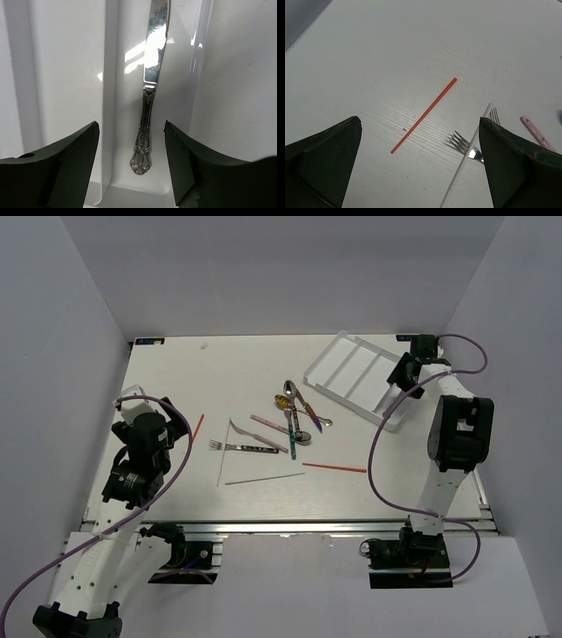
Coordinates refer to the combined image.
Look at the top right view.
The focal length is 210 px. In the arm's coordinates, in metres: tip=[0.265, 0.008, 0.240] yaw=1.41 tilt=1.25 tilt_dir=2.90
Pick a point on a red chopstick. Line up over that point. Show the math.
Red chopstick: pixel (424, 115)
Going straight down, the gripper lands at: (393, 153)
Offset right in the image ≈ 0.052 m
Offset up in the image ≈ 0.069 m
Image right, in the arm's axes = (cos(yaw), sin(yaw)) = (cos(1.41), sin(1.41)) = (0.160, 0.987)
Image up, in the arm's axes = (-sin(yaw), cos(yaw)) = (-0.987, 0.160)
Move = offset right × image right + offset up × image up = 0.052 × (0.160, 0.987) + 0.069 × (-0.987, 0.160) = (-0.060, 0.062) m
Target = tip + move = (0.265, 0.008) + (-0.060, 0.062) = (0.205, 0.070) m
Length of the move = √((-0.060)² + 0.062²) = 0.086 m
Lined up before the move (within 0.02 m)? 0.086 ≥ 0.02, so no
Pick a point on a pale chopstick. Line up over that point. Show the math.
Pale chopstick: pixel (464, 160)
Going straight down, the gripper lands at: (393, 153)
Offset right in the image ≈ 0.127 m
Offset up in the image ≈ -0.010 m
Image right, in the arm's axes = (cos(yaw), sin(yaw)) = (cos(1.41), sin(1.41)) = (0.160, 0.987)
Image up, in the arm's axes = (-sin(yaw), cos(yaw)) = (-0.987, 0.160)
Move = offset right × image right + offset up × image up = 0.127 × (0.160, 0.987) + (-0.010) × (-0.987, 0.160) = (0.030, 0.124) m
Target = tip + move = (0.265, 0.008) + (0.030, 0.124) = (0.295, 0.132) m
Length of the move = √(0.030² + 0.124²) = 0.128 m
Lined up before the move (within 0.02 m)? 0.128 ≥ 0.02, so no
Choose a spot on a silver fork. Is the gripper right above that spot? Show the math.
Silver fork: pixel (462, 143)
Going straight down, the gripper lands at: (393, 153)
Offset right in the image ≈ 0.124 m
Offset up in the image ≈ 0.021 m
Image right, in the arm's axes = (cos(yaw), sin(yaw)) = (cos(1.41), sin(1.41)) = (0.160, 0.987)
Image up, in the arm's axes = (-sin(yaw), cos(yaw)) = (-0.987, 0.160)
Move = offset right × image right + offset up × image up = 0.124 × (0.160, 0.987) + 0.021 × (-0.987, 0.160) = (-0.001, 0.126) m
Target = tip + move = (0.265, 0.008) + (-0.001, 0.126) = (0.264, 0.134) m
Length of the move = √((-0.001)² + 0.126²) = 0.126 m
Lined up (within 0.02 m)? 0.126 ≥ 0.02, so no
